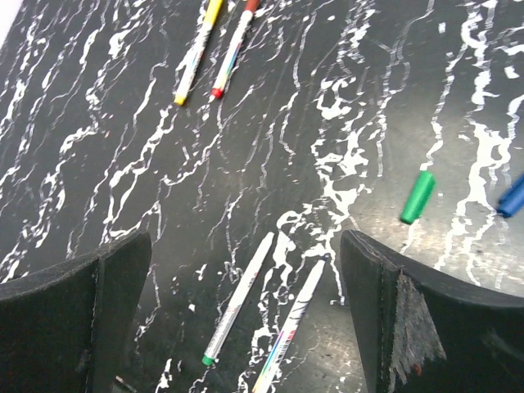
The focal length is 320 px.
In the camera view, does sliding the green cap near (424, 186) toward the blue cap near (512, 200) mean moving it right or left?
Right
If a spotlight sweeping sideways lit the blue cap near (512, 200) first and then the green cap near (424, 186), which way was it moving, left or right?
Left
